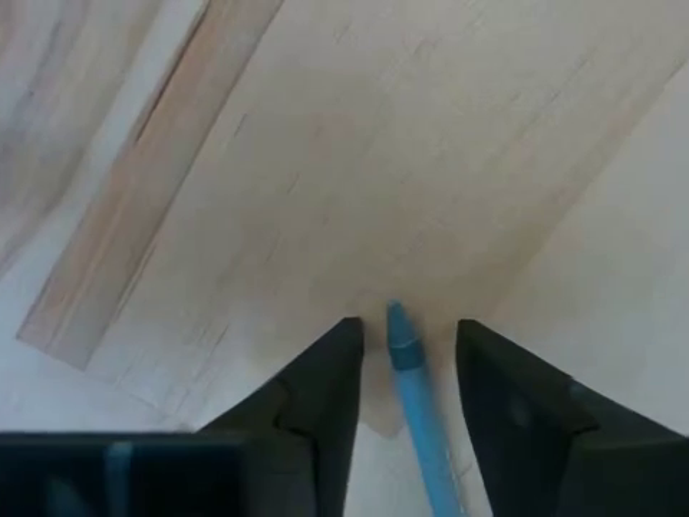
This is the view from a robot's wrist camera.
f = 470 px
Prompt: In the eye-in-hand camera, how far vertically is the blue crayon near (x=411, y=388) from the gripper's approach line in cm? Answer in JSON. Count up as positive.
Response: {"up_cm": -0.9}

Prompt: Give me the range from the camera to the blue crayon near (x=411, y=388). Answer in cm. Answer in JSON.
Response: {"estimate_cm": 10.8}

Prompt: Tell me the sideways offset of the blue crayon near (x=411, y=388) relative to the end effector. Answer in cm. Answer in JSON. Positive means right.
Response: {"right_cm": -0.1}

